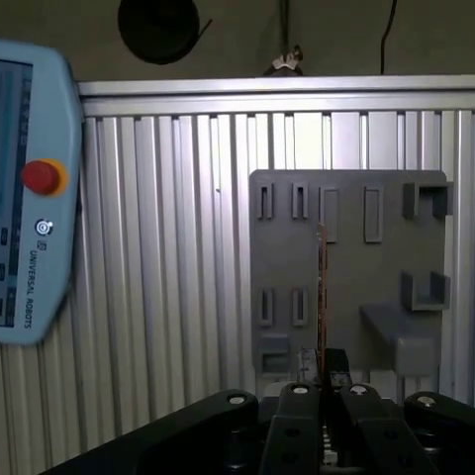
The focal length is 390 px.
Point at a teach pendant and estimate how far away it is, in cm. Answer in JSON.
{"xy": [10, 198], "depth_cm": 38.0}
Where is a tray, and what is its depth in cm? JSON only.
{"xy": [386, 257], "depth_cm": 41.4}
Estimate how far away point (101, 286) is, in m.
0.42
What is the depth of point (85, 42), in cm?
118.2
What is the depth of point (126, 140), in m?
0.41
